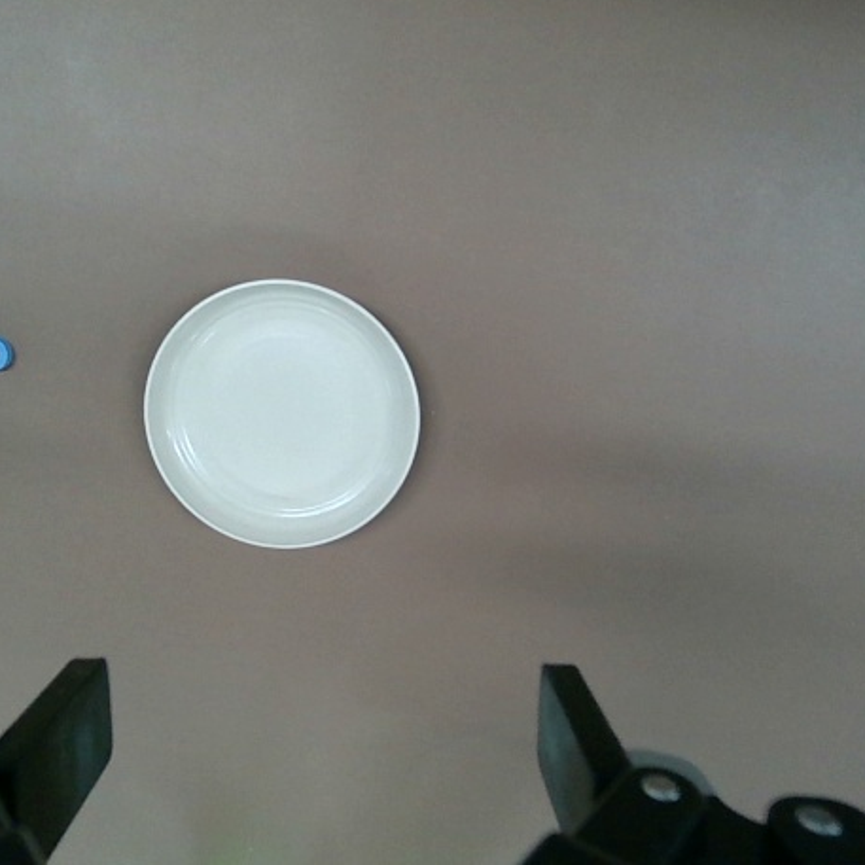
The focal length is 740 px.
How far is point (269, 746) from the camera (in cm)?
61.8
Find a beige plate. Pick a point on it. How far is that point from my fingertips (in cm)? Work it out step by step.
Where the fingertips would meet: at (331, 680), depth: about 16.4 cm
Beige plate: at (282, 413), depth: about 54.9 cm
Ahead = object depth - fingertip depth = 54.9 - 16.4 = 38.5 cm
Right of the fingertips: about -6.1 cm
Down from the fingertips: about -6.0 cm
Total distance = sqrt(ahead^2 + right^2 + down^2) = sqrt(38.5^2 + (-6.1)^2 + (-6.0)^2) = 39.4 cm
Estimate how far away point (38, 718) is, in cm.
12.4
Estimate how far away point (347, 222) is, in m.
0.521
